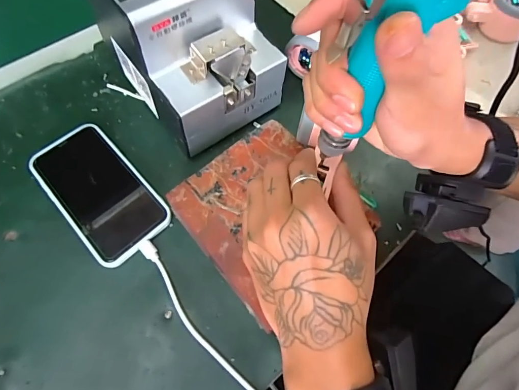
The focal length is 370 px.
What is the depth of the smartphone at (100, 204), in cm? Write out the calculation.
Opposite edges: (54, 142), (138, 251)
Real span across the line of sight ≈ 13.2 cm
Span in pixels = √((138 − 54)² + (251 − 142)²) = 138 px
Distance = focal length × real span / span in pixels = 370 × 13.2 / 138 = 35.4 cm
